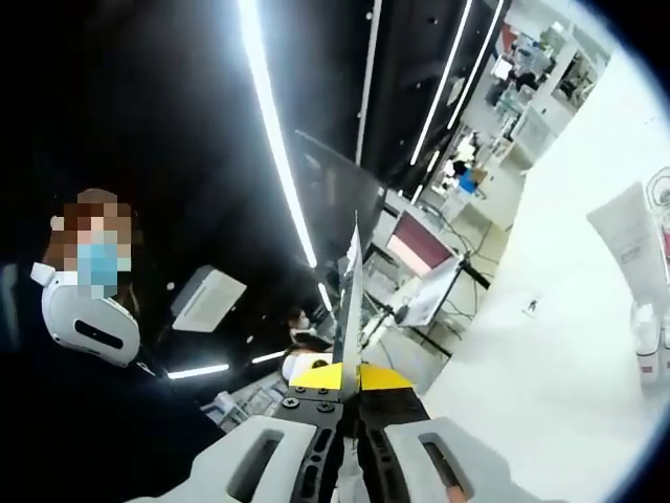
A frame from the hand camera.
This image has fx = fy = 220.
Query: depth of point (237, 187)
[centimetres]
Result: 219.4 cm
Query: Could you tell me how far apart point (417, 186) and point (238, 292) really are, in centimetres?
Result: 480.9 cm
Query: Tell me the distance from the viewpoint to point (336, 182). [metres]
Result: 0.697 m
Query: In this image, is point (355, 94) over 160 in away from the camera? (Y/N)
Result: N
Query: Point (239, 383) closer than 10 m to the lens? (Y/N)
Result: Y
